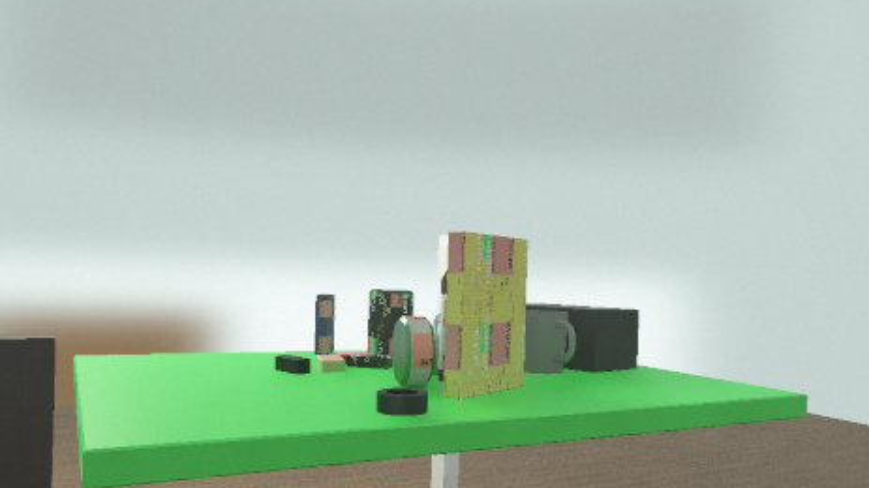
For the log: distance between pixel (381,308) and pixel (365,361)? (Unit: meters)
Approx. 0.14 m.

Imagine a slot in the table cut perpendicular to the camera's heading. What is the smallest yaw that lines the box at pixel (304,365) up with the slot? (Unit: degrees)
Approx. 46°.

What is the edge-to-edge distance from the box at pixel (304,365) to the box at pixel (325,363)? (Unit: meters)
Approx. 0.02 m.

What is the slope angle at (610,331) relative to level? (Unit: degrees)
Approx. 90°.

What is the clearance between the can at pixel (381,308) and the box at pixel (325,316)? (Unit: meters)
Approx. 0.06 m.

